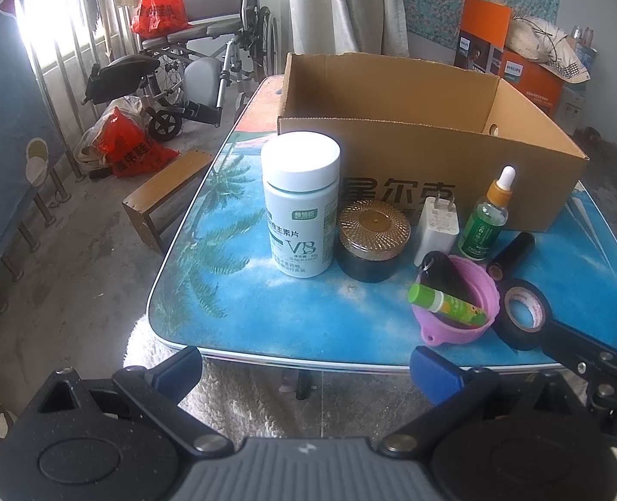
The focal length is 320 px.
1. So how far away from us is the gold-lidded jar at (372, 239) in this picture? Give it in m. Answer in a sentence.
The camera sees the gold-lidded jar at (372, 239) at a depth of 0.247 m.
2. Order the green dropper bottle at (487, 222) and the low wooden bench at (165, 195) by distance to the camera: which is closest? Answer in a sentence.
Weighing the green dropper bottle at (487, 222) against the low wooden bench at (165, 195) for camera distance, the nearer is the green dropper bottle.
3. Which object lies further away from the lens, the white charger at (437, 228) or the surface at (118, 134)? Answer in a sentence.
Of the white charger at (437, 228) and the surface at (118, 134), the one with the larger depth is the surface at (118, 134).
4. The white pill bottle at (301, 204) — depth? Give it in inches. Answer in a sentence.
The camera sees the white pill bottle at (301, 204) at a depth of 8.4 in.
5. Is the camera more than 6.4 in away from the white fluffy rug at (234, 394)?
Yep
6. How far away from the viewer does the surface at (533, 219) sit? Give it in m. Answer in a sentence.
In camera coordinates, the surface at (533, 219) has a depth of 0.306 m.
